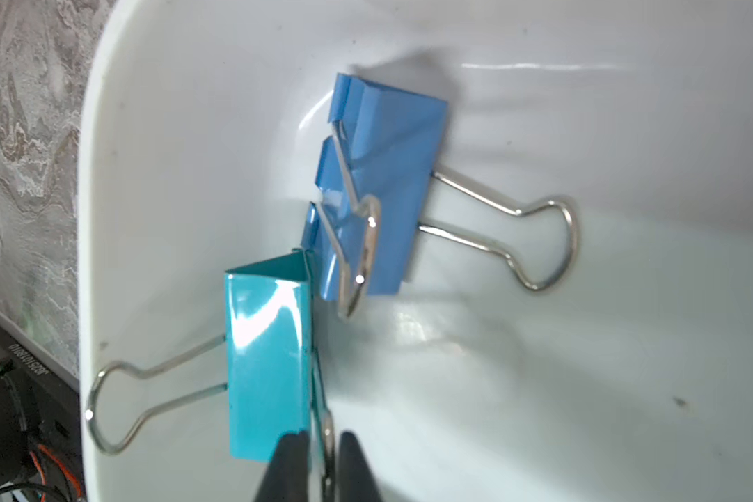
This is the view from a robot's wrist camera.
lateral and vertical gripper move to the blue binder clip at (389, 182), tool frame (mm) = right by 15, up by 40
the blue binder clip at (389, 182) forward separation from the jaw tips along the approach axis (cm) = 3.7
